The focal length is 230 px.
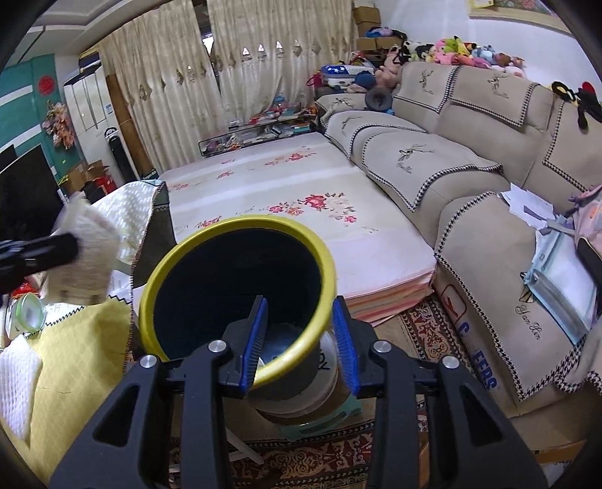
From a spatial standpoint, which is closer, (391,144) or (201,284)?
(201,284)

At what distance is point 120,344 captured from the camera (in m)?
0.151

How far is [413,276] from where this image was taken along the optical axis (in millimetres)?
754

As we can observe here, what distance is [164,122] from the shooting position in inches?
81.61

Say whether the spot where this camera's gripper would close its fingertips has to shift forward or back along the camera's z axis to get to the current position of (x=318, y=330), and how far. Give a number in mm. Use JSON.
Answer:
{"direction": "forward", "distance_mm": 52}

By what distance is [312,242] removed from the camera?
0.851 feet

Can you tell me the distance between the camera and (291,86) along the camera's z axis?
7.182 ft

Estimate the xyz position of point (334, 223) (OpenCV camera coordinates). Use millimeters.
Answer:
(161, -99, 1032)

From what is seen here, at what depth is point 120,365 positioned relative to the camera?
0.136m

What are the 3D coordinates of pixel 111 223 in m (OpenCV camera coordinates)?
(-0.303, -0.036, 0.283)

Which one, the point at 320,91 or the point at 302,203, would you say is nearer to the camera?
the point at 302,203

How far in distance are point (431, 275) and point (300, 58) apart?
2528 mm

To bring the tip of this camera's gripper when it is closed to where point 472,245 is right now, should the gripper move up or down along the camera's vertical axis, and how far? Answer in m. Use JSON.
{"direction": "up", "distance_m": 0.038}

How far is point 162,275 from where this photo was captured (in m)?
0.266

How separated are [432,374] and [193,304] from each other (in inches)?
12.58

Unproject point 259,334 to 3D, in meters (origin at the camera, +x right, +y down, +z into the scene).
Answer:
(-0.016, 0.037, 0.090)

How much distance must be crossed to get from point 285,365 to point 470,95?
1.557 meters

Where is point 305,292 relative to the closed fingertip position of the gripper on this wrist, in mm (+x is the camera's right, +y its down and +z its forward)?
(9, 27, 184)

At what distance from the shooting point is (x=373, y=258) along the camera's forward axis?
84.1cm

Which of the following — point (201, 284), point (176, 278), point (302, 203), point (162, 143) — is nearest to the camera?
point (176, 278)

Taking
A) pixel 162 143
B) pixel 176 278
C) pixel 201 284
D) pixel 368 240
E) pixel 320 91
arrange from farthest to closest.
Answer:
pixel 162 143 → pixel 320 91 → pixel 368 240 → pixel 201 284 → pixel 176 278

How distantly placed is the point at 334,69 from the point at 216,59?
4.414ft

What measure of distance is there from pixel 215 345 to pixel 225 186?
1605mm

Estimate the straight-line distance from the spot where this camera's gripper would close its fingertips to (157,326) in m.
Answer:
0.201

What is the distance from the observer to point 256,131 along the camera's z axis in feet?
7.245

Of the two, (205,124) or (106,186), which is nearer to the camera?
(106,186)

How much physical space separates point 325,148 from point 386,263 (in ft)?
4.327
